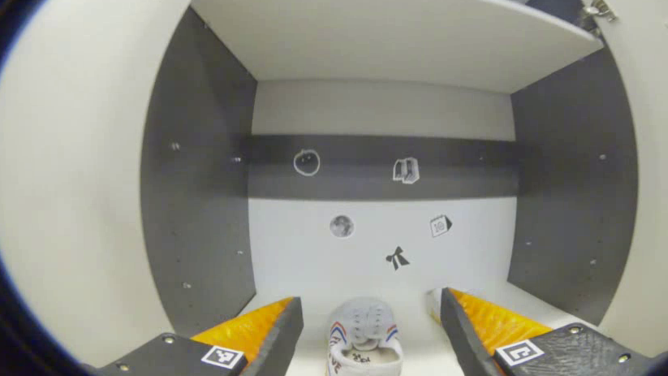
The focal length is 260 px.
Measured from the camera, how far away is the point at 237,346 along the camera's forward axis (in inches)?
3.61

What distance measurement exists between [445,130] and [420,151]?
0.228 ft

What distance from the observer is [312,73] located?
1.418 ft

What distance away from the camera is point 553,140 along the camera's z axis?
31.7 centimetres

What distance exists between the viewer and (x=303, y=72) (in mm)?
431

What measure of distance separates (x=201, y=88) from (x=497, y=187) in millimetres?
536

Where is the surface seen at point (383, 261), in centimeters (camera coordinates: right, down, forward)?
(8.9, 15.7, 46.4)

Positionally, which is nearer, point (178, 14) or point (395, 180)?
point (178, 14)

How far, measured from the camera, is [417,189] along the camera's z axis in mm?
454

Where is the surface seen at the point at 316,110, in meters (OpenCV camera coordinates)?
(-0.034, -0.160, 0.460)

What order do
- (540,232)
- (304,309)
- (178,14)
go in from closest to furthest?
1. (178,14)
2. (540,232)
3. (304,309)

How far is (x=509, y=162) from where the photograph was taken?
1.432 ft

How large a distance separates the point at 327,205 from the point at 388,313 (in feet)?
0.771

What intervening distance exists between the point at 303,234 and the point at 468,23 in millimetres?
460

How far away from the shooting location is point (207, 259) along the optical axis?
31.2 centimetres

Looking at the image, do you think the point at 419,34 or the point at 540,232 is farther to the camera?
the point at 540,232

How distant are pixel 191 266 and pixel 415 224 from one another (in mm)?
376

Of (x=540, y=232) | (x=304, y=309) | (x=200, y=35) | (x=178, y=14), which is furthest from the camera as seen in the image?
(x=304, y=309)

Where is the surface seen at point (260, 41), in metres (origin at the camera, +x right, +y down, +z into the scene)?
(-0.116, -0.237, 0.313)

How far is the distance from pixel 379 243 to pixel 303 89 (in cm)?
35.6

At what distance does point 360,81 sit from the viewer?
454 mm

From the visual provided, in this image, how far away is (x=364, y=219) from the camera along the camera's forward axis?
463mm
